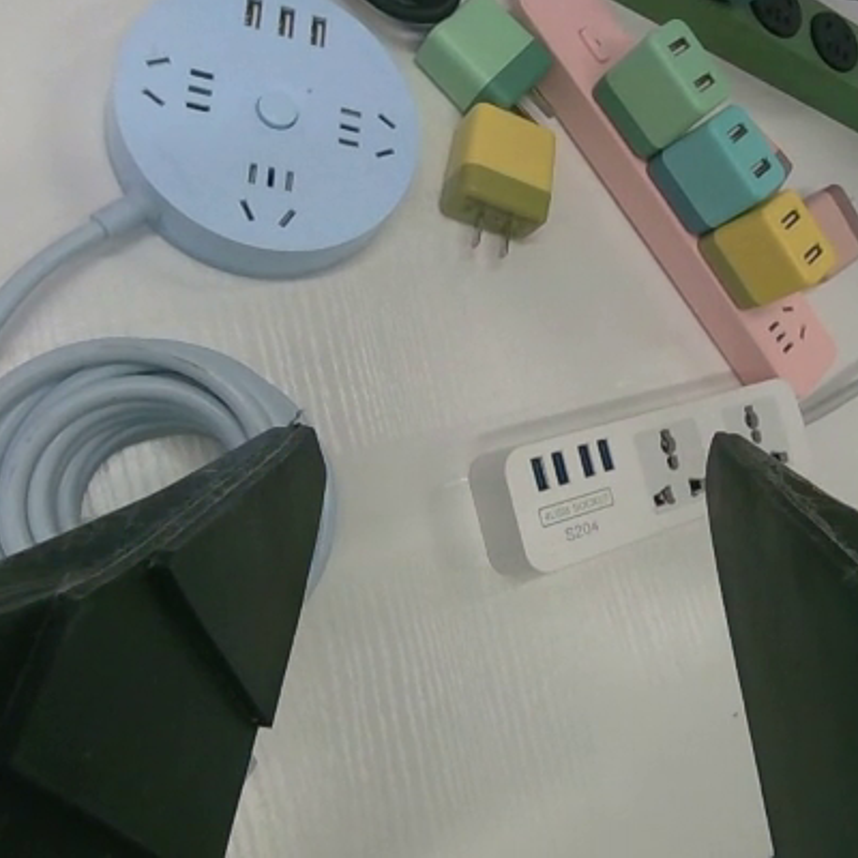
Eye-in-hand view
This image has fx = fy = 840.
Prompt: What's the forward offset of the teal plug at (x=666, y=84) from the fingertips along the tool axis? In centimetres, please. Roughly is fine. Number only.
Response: 22

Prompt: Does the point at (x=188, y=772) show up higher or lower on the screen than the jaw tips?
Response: Lower

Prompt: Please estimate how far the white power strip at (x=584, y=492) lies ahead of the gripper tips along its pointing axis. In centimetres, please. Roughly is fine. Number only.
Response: 8

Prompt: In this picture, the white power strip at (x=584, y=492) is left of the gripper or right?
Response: right

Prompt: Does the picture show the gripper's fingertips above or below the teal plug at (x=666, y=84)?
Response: Below

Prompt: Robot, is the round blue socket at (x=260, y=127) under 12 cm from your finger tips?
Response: No

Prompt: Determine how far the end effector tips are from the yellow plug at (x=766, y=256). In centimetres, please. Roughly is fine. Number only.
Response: 24

